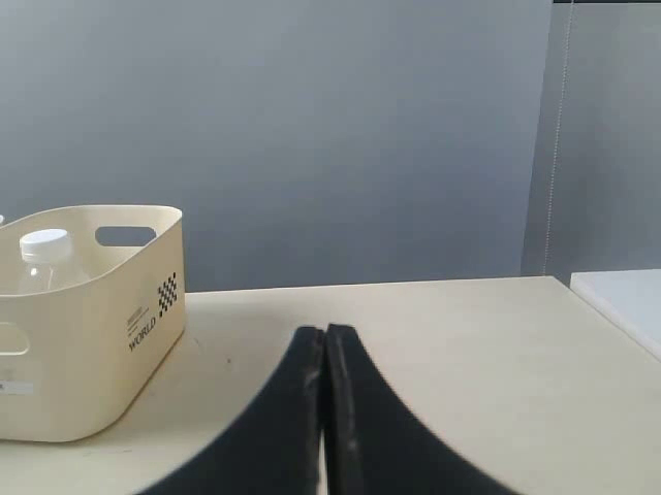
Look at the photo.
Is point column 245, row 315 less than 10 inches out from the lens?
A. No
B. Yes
A
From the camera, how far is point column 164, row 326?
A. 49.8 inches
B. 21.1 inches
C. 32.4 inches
B
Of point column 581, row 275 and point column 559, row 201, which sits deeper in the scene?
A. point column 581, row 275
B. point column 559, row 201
B
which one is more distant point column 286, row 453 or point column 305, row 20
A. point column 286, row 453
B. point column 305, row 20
B
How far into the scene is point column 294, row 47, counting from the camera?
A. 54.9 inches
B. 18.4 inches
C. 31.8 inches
C
